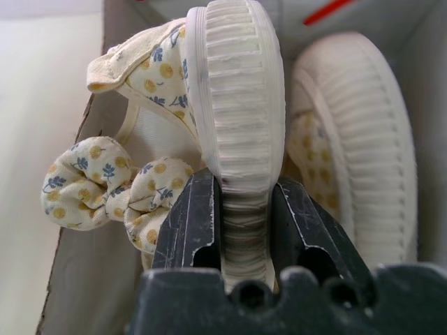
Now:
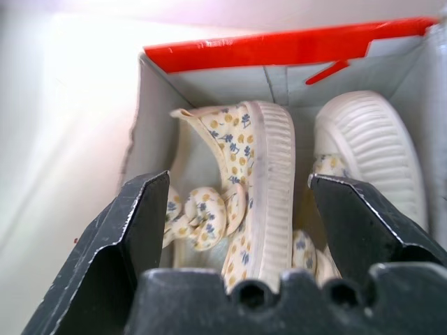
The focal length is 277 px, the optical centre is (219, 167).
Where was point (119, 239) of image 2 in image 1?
on the gripper
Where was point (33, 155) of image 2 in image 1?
out of view
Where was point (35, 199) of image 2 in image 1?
out of view
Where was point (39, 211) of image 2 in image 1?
out of view
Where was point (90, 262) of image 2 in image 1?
on the gripper
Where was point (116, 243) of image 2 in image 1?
on the gripper
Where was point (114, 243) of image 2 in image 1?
on the gripper
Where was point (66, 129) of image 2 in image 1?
out of view
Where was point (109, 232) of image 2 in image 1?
on the gripper
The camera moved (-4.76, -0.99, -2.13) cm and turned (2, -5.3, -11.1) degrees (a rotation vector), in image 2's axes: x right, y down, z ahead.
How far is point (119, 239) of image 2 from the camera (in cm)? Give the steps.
Match in image 1: it moves with the camera, so can't triangulate
Depth by eye ≈ 5.9 cm
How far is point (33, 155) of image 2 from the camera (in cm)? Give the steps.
Match in image 1: out of view, so can't triangulate
Depth by eye ≈ 27.2 cm
